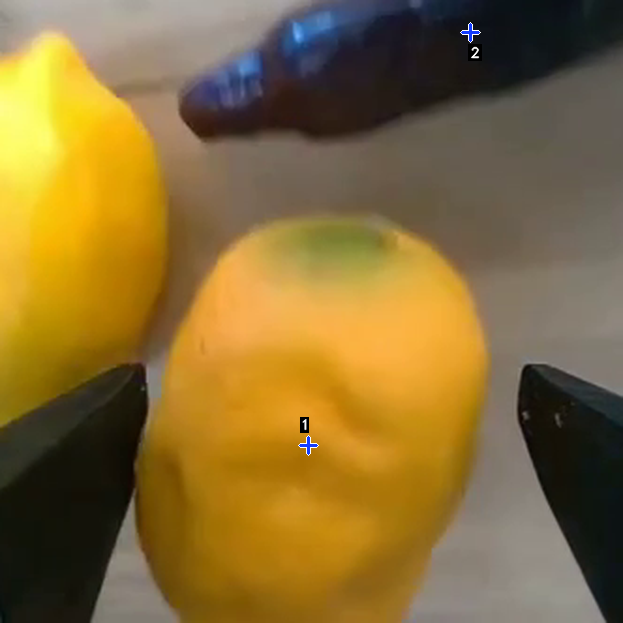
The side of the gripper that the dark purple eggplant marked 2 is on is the right.
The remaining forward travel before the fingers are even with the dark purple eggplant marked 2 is 0.8 cm.
